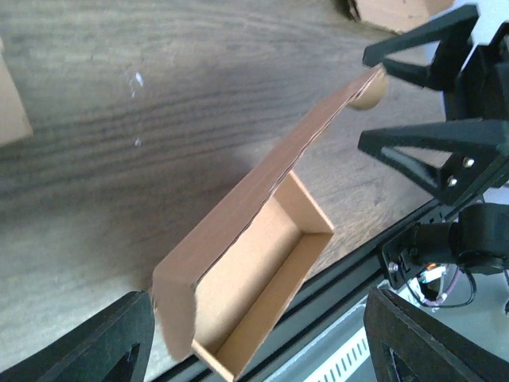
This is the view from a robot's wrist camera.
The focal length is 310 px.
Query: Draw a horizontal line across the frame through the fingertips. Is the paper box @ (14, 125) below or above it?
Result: Above.
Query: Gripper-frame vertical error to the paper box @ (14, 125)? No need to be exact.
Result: 25 millimetres up.
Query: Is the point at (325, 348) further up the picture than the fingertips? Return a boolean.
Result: False.
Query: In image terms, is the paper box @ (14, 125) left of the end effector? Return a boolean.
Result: True
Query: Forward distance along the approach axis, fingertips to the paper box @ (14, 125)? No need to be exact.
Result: 141 millimetres.
